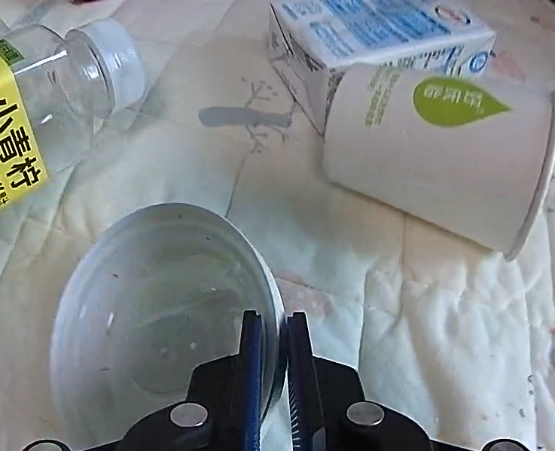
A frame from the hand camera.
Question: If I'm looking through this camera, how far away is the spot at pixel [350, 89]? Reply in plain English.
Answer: Seen from the camera, the spot at pixel [350, 89] lies at a depth of 16.9 cm.

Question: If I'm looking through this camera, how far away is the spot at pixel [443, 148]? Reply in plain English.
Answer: Seen from the camera, the spot at pixel [443, 148] lies at a depth of 15.2 cm.

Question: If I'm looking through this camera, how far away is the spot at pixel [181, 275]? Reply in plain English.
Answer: Seen from the camera, the spot at pixel [181, 275] lies at a depth of 14.9 cm.

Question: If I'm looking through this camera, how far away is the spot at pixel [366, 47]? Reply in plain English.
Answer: Seen from the camera, the spot at pixel [366, 47] lies at a depth of 19.9 cm.

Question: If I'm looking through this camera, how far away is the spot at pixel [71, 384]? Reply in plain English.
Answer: Seen from the camera, the spot at pixel [71, 384] lies at a depth of 13.5 cm.

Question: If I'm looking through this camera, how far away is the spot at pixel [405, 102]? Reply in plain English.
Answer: Seen from the camera, the spot at pixel [405, 102] lies at a depth of 15.8 cm.

